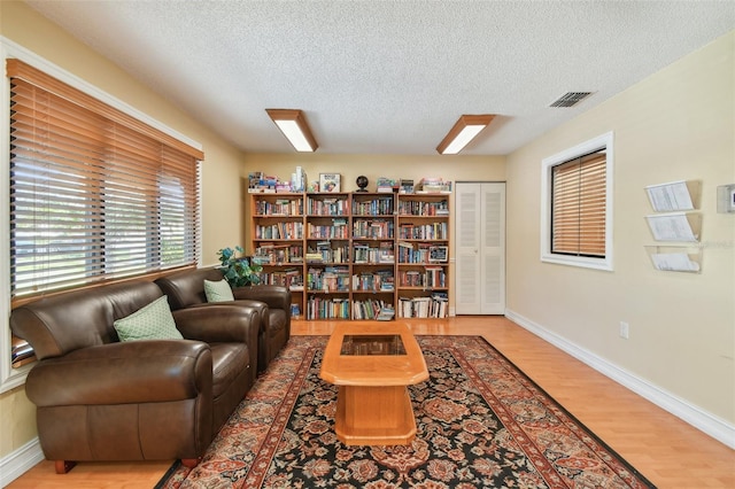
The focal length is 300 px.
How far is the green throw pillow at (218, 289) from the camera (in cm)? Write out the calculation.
Edge pixels: (204, 291), (232, 291)
Real size ≈ 25.8 cm
Size in the image = 232 − 204 = 28 px
Distance from the camera = focal length × real size ÷ size in the image = 300 × 25.8 ÷ 28 = 276.4 cm
